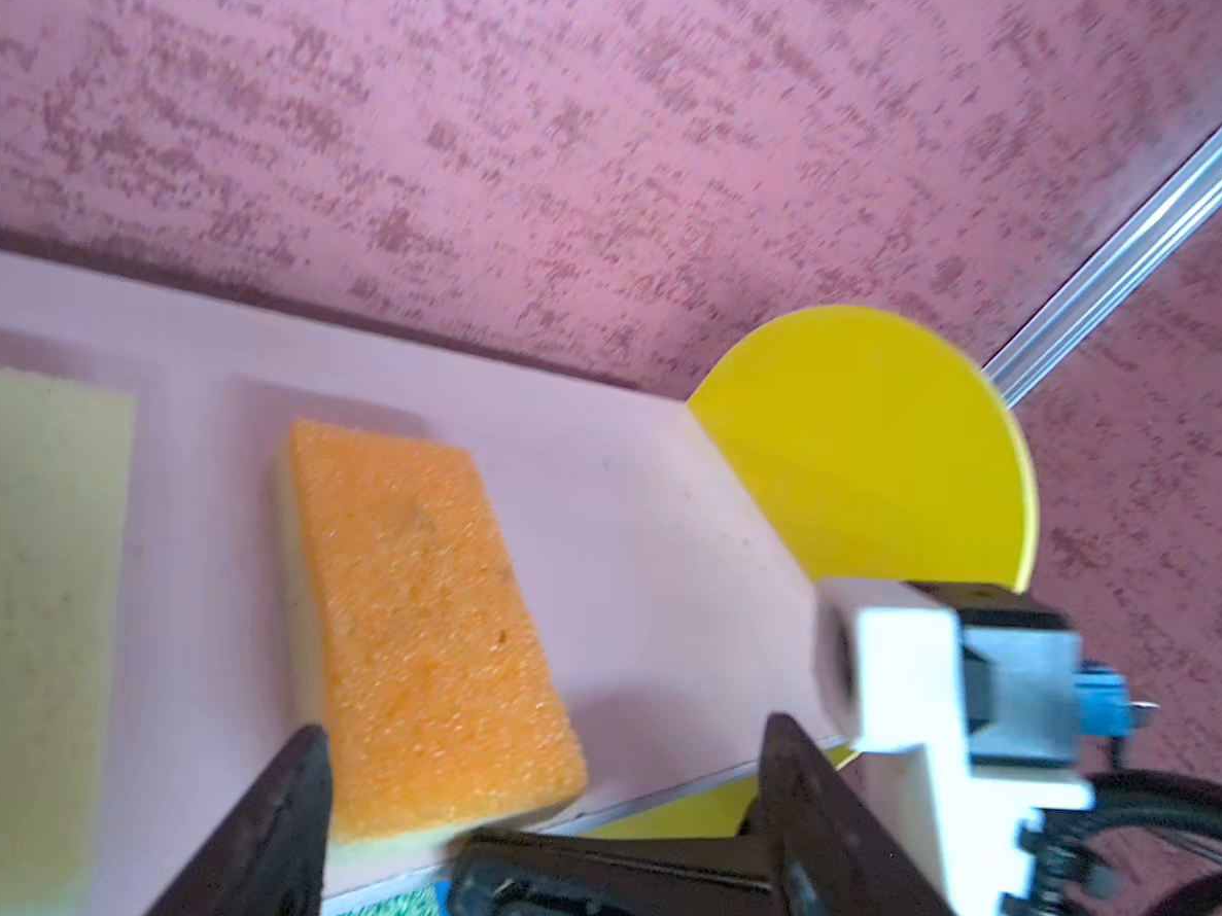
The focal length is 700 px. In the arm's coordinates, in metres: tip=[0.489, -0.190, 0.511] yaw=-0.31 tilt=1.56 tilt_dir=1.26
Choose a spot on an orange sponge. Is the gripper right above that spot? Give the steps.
Orange sponge: pixel (419, 658)
Going straight down, the gripper lands: below the picture
Error right in the picture ≈ 0.004 m
Error up in the picture ≈ 0.067 m
Picture right, in the arm's axes = (cos(yaw), sin(yaw)) = (cos(-0.31), sin(-0.31)) = (0.952, -0.305)
Picture up, in the arm's axes = (-sin(yaw), cos(yaw)) = (0.305, 0.952)
Move = error right * picture right + error up * picture up = 0.004 * (0.952, -0.305) + 0.067 * (0.305, 0.952) = (0.024, 0.063) m
New position = tip + move = (0.489, -0.190) + (0.024, 0.063) = (0.513, -0.127) m
Length of the move = sqrt(0.024^2 + 0.063^2) = 0.067 m
Lined up (within 0.02 m)? 0.067 >= 0.02, so no
